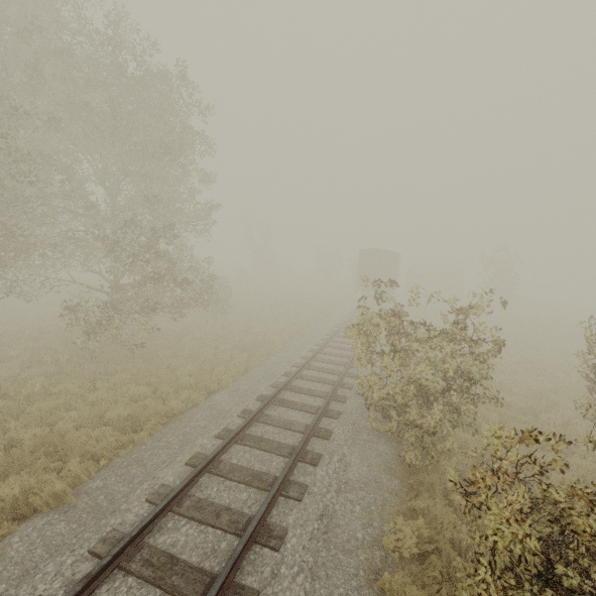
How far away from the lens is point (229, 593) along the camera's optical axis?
4.22 meters

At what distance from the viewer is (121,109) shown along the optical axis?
1045 cm

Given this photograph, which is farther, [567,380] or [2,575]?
[567,380]

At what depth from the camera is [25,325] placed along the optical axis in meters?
15.8

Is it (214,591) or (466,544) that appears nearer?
(214,591)

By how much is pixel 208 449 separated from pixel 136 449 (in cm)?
168

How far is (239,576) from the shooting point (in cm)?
450

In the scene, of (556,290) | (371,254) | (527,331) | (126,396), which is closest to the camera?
(126,396)

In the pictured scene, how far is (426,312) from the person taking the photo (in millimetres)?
29252

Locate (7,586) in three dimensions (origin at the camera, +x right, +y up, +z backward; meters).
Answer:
(-3.80, -3.78, -4.37)

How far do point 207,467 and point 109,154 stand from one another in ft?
36.9

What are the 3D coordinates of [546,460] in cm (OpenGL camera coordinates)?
(622, -407, -798)

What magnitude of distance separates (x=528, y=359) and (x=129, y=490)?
1842 centimetres

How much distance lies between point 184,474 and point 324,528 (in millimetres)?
2848

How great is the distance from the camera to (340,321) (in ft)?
69.5

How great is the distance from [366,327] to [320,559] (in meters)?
4.44

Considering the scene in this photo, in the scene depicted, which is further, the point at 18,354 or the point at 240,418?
the point at 18,354

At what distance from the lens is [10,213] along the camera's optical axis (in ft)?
36.6

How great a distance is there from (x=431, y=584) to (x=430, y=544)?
0.79 m

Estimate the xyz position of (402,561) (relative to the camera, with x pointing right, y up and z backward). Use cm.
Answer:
(174, -434, -533)

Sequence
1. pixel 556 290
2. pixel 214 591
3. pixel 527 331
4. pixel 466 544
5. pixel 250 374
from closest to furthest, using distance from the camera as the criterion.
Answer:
pixel 214 591 → pixel 466 544 → pixel 250 374 → pixel 527 331 → pixel 556 290

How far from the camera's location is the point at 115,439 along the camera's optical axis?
819 cm
